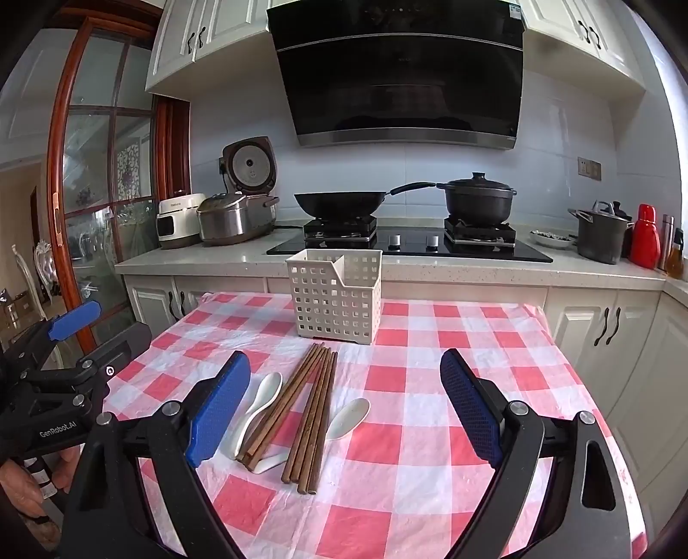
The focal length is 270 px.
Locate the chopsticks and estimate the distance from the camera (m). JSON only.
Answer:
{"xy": [310, 413], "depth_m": 0.298}

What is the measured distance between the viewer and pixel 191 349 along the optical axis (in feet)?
1.441

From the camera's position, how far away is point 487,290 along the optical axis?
0.562m

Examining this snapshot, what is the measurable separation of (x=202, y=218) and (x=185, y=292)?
293 mm

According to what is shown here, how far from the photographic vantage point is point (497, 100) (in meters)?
0.693

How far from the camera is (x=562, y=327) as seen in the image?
0.557 m

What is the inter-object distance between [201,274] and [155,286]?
31.2 cm

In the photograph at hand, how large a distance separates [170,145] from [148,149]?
0.143 metres

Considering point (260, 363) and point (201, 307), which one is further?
point (201, 307)

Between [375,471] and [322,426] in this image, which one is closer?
[375,471]

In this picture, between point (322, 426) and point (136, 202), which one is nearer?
point (322, 426)

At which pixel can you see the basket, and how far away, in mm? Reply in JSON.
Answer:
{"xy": [336, 296], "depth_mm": 433}

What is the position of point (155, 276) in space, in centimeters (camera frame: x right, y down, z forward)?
(-70.0, -2.8, 79.4)

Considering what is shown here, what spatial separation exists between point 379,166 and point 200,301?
0.878 meters

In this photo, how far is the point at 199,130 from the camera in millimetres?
1152

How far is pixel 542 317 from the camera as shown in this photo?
49.2 centimetres

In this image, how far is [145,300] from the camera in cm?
85.9

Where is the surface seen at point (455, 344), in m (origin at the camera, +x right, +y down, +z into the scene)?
(0.192, 0.105, 0.431)

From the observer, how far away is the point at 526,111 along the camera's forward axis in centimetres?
80.6
